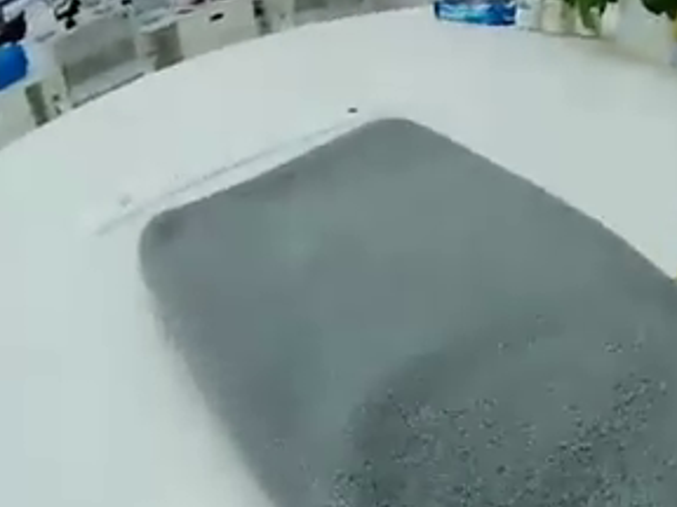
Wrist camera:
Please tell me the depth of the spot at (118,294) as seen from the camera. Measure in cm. Looks like 25.9cm.
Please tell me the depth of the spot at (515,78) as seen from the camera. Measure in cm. Looks like 49.1cm.
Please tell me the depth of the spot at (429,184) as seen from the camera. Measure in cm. Looks like 24.7cm.
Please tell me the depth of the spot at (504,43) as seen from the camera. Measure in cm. Looks like 66.6cm.
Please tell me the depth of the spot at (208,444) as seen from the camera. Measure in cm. Looks like 16.6cm.
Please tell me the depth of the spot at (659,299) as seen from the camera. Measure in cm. Looks like 16.8cm.
